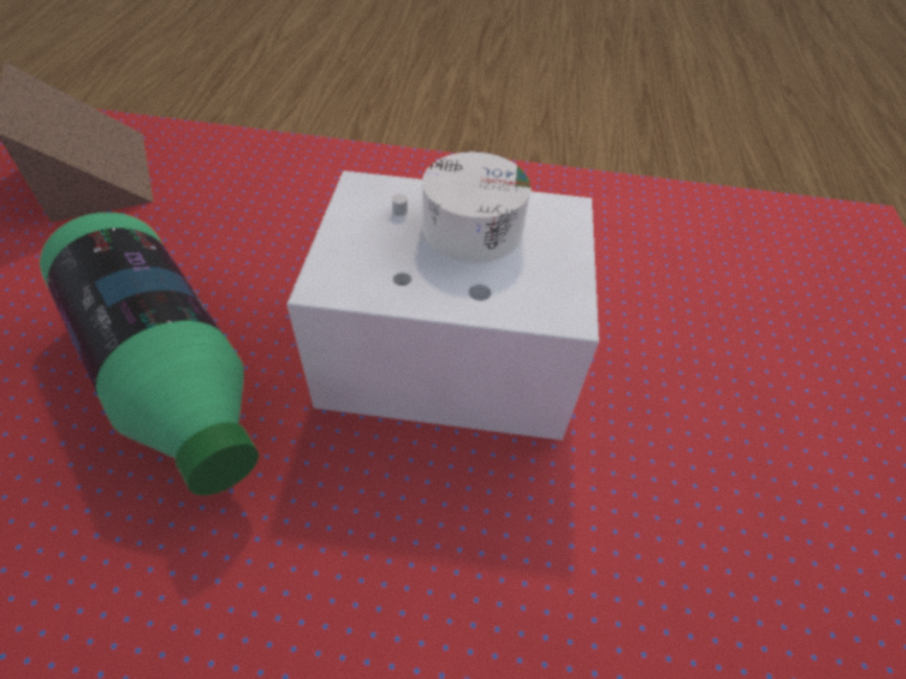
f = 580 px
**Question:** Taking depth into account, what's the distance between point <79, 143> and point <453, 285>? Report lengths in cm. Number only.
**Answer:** 29.8

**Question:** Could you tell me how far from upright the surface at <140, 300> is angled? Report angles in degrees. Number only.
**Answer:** 81

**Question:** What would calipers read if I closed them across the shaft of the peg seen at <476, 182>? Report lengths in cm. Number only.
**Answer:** 4.7

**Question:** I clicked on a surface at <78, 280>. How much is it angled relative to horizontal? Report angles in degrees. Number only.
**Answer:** 29

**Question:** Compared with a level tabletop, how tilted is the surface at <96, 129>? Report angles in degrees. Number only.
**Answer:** 46

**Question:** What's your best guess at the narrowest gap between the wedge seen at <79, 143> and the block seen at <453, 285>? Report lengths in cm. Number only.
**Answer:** 16.1

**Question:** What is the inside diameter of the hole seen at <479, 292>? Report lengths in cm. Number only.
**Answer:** 1.0

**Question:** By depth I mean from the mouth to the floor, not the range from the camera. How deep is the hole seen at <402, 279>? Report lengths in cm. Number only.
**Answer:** 0.7

